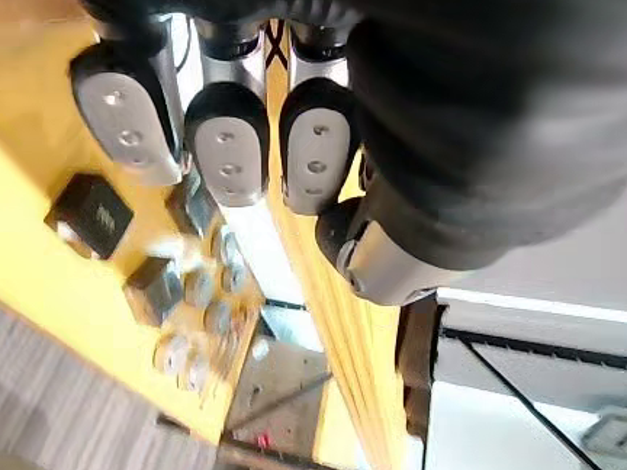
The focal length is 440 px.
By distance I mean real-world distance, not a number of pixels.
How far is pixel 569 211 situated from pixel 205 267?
1.04 m

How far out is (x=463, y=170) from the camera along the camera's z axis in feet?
0.21

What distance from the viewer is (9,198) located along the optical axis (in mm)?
554

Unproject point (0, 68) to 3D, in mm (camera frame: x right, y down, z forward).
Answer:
(-390, -207, 518)

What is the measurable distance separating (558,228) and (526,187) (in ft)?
0.06

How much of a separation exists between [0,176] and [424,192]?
632 millimetres

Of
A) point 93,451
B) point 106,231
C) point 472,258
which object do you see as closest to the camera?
point 472,258

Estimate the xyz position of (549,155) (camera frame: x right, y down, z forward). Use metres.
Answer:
(0.031, -0.010, 0.058)

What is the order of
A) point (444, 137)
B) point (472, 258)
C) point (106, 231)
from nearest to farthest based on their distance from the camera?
1. point (444, 137)
2. point (472, 258)
3. point (106, 231)

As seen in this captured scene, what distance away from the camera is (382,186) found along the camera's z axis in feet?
0.27

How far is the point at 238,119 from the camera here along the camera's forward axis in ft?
0.34

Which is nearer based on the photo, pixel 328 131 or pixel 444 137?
pixel 444 137

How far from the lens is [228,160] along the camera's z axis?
11.2cm

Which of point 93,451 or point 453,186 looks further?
point 93,451

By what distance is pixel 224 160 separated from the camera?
0.11 meters

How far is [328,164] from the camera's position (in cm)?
11.0

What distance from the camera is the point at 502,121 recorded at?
5.6 centimetres

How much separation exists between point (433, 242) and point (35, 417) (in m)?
1.08

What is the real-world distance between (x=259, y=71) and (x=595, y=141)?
0.284 feet

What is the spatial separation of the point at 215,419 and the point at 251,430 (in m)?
0.11

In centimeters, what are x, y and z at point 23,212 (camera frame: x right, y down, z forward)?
(-39.8, -3.0, 57.8)

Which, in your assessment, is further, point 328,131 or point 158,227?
point 158,227

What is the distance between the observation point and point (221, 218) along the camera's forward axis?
3.643 ft
